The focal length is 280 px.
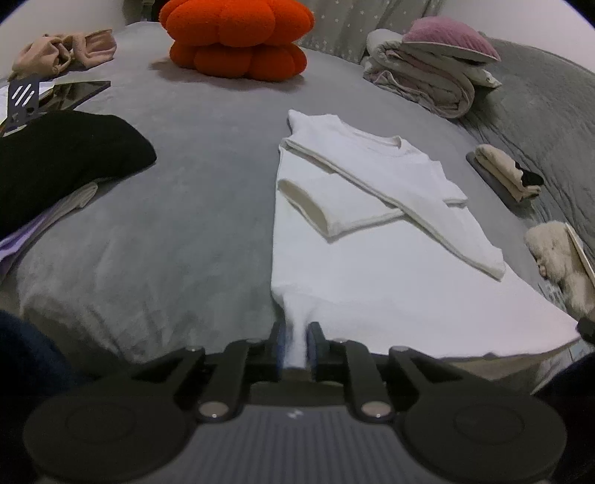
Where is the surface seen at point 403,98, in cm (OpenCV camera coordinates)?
(44.9, -65.3, 93.3)

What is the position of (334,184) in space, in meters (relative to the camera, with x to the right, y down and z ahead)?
(0.047, -0.085, 0.304)

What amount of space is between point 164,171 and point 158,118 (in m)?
0.14

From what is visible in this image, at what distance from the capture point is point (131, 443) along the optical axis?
41mm

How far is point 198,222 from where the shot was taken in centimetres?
22.7

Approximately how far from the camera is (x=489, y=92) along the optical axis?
86.9 cm

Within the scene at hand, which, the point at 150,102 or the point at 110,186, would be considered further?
the point at 150,102

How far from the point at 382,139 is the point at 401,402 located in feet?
1.64

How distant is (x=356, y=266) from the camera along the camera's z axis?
0.790 feet

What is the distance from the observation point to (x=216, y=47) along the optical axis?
0.46 m

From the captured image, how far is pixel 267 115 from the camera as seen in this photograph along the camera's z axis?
0.41m

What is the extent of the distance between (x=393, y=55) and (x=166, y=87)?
905 millimetres

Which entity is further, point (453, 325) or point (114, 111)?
point (114, 111)

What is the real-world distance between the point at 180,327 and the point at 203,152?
0.702 ft

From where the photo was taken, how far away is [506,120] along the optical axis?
0.77 m

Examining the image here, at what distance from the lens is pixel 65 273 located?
15.9 cm

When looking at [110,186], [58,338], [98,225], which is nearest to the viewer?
[58,338]

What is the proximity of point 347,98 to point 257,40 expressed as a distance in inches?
10.95

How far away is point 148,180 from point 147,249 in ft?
0.30

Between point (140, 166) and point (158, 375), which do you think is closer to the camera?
point (158, 375)

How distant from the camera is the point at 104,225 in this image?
196mm

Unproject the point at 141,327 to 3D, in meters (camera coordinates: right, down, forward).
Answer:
(-0.098, 0.044, 0.159)

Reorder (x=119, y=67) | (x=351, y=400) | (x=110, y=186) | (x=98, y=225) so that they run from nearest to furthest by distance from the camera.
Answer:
(x=351, y=400)
(x=98, y=225)
(x=110, y=186)
(x=119, y=67)
